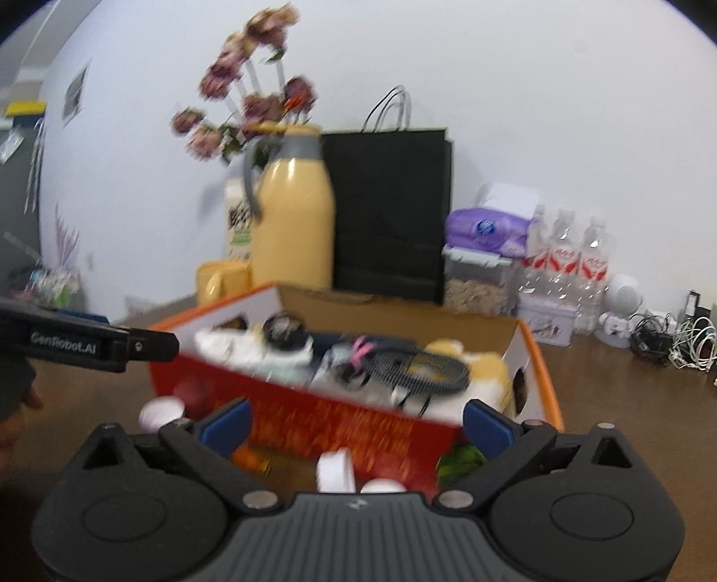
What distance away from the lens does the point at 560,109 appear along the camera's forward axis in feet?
1.495

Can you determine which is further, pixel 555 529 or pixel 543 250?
pixel 543 250

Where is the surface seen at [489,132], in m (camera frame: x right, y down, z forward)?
(0.250, -0.368, 0.532)

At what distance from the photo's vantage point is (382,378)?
228 mm

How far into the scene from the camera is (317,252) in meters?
0.512

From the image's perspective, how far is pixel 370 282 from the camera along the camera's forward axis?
601 millimetres

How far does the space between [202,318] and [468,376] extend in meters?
0.262

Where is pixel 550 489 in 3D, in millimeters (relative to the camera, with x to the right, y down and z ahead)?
(39, 34, 53)

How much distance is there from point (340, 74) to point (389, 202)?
0.366 m

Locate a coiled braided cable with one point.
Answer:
(421,363)

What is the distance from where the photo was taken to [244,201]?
1.938 ft

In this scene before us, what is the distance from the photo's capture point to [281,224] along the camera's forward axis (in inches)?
18.78

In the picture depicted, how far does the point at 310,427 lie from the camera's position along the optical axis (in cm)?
20.7

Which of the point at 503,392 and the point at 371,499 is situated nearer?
the point at 371,499

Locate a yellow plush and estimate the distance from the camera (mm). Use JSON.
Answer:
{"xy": [489, 367], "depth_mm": 265}

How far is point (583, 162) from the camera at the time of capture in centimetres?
47.4

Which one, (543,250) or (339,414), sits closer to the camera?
(339,414)

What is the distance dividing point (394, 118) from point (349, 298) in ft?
1.436

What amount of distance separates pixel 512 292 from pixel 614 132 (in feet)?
1.344
